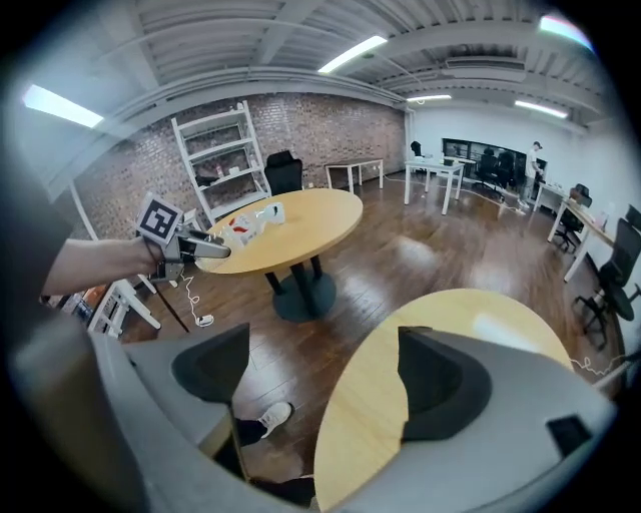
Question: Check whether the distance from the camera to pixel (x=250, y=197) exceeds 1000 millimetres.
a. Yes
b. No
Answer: a. Yes

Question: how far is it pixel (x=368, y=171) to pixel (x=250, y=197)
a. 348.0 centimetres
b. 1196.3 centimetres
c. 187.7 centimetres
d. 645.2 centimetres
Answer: a. 348.0 centimetres

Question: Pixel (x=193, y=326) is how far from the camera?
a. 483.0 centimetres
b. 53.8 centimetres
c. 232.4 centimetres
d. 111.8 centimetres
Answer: d. 111.8 centimetres

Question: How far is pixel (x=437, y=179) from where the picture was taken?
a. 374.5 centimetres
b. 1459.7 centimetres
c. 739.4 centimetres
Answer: a. 374.5 centimetres

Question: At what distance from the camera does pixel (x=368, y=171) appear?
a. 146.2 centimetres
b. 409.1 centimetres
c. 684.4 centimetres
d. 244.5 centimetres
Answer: b. 409.1 centimetres

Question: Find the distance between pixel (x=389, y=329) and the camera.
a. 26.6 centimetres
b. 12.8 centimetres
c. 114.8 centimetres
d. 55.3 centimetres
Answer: a. 26.6 centimetres

